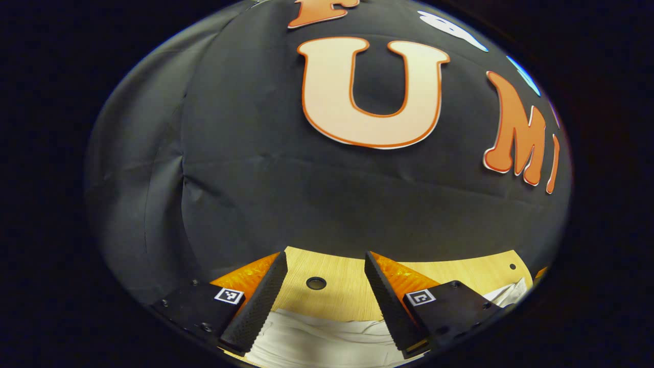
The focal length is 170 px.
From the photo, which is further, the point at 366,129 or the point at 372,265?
the point at 366,129

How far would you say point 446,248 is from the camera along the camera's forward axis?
37.0cm

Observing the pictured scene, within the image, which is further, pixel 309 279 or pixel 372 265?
pixel 309 279

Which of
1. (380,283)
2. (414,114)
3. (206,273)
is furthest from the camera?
(206,273)

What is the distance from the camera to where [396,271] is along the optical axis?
0.105 metres

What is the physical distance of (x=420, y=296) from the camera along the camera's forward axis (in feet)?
0.205

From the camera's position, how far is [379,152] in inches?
12.44

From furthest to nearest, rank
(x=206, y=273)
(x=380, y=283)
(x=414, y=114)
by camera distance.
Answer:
(x=206, y=273)
(x=414, y=114)
(x=380, y=283)

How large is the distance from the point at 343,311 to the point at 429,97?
0.578m

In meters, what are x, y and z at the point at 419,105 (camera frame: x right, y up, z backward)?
(0.185, 0.189, -0.251)

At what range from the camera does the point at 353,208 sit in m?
0.378

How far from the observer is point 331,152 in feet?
1.110

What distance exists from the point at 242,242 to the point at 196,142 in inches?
13.90

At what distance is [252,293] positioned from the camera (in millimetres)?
76

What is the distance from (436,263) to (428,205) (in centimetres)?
30.2

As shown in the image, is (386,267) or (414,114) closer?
(386,267)

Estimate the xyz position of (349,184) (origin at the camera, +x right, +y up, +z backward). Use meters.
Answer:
(0.047, 0.010, -0.358)

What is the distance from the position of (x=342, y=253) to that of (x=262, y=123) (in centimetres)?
45.8

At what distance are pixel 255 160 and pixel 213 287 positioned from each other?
1.178ft

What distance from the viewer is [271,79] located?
308 millimetres

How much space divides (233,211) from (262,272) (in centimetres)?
36.0

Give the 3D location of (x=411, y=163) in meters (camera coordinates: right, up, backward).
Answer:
(0.174, 0.058, -0.308)

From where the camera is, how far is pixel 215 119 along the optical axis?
304 millimetres
